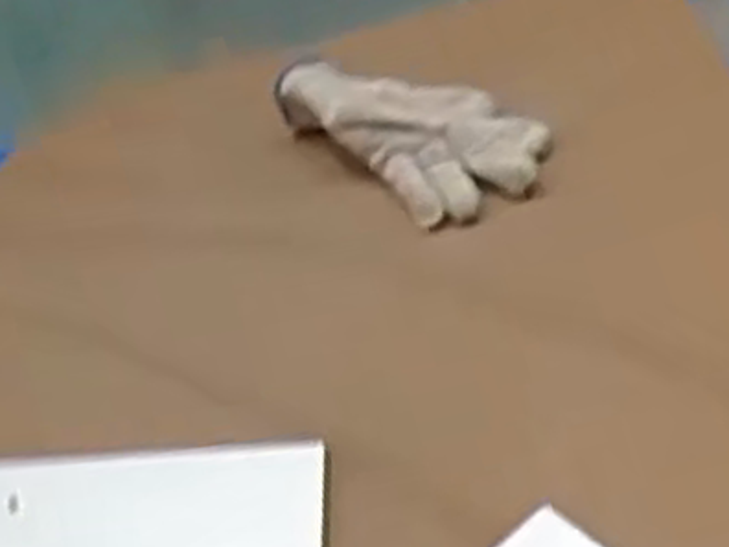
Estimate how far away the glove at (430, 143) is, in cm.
97.8
